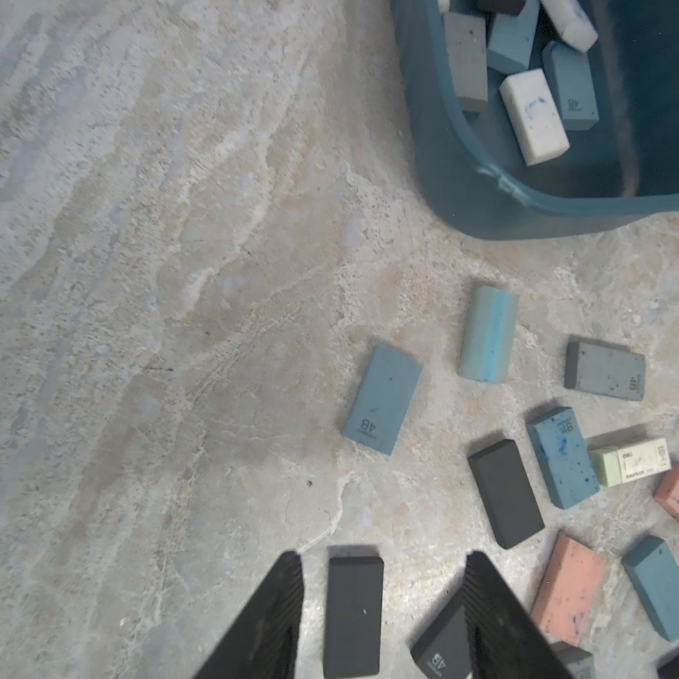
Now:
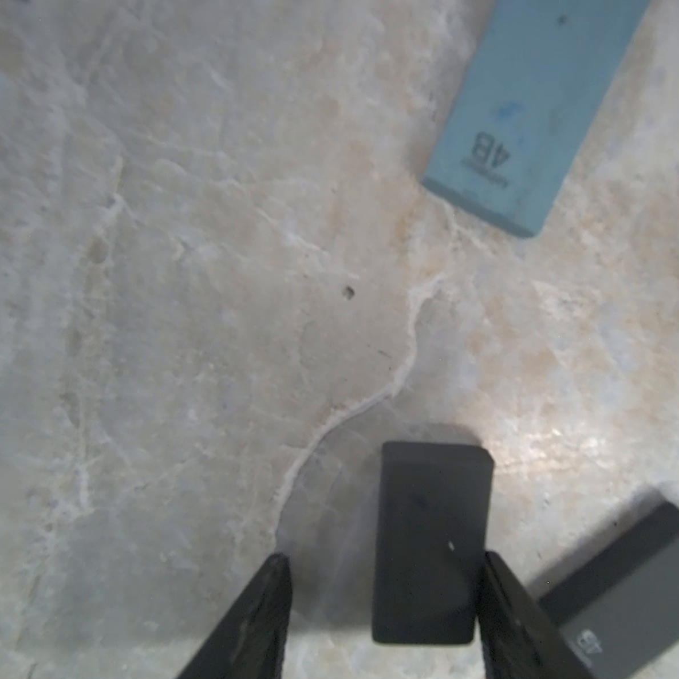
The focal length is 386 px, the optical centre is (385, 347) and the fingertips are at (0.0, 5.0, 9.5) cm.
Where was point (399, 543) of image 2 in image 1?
[337, 613]
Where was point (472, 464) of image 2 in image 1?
[373, 565]
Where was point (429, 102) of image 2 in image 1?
[343, 400]
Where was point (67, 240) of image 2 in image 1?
[173, 470]
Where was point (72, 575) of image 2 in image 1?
[140, 670]
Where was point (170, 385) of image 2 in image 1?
[216, 540]
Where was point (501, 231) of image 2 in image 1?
[377, 451]
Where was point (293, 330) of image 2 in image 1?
[282, 504]
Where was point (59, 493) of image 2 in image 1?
[143, 612]
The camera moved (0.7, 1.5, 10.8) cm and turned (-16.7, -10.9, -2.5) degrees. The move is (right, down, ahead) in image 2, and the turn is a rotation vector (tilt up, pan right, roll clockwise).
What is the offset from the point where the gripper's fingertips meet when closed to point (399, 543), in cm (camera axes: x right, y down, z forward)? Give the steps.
In image 1: (337, 613)
Lens distortion: small, but non-square pixels can throw off triangulation
Estimated depth ≈ 8.5 cm
Right of the camera ≈ 0.3 cm
Down from the camera ≈ 4.0 cm
Offset = (right, down, depth) − fingertips = (0.3, 4.0, 8.5) − (0.0, 5.0, 9.5) = (0.3, -1.0, -1.0) cm
Between the fingers? maybe
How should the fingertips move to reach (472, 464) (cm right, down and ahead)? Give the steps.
In image 1: (373, 565)
Lens distortion: small
With the camera's turn undone = (373, 565) rotated by (16.7, 10.9, 2.5) degrees = (438, 436)
Parallax in x = 438 − 472 = -34 px
Pixels from centre = 438 − 385 = 53 px
Depth = (focal length × move right − pixels from centre × move ahead) / parallax = (386 × 0.7 − 53 × 10.8) / (-34) = (270.2 − 572.4) / (-34) = -302.2 / (-34) = 8.9 cm
Right of the camera ≈ 2.0 cm
Down from the camera ≈ 2.5 cm
Offset = (right, down, depth) − fingertips = (2.0, 2.5, 8.9) − (0.0, 5.0, 9.5) = (2.0, -2.5, -0.6) cm
Between the fingers? no
